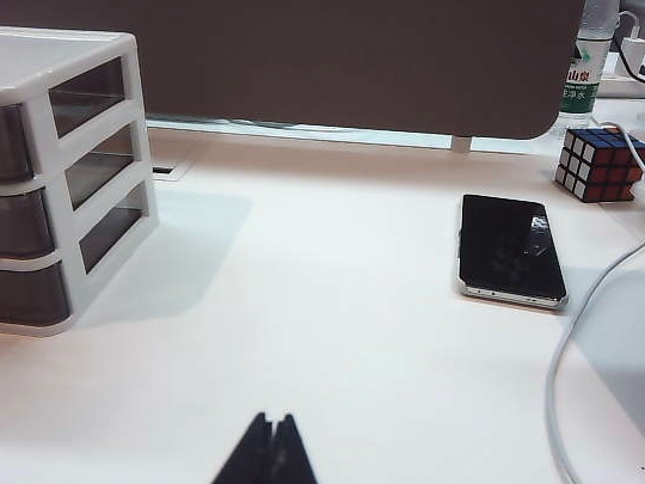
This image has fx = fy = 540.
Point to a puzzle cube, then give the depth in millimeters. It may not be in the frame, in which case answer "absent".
(601, 163), 525 mm
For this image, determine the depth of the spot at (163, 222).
Around 487 mm.
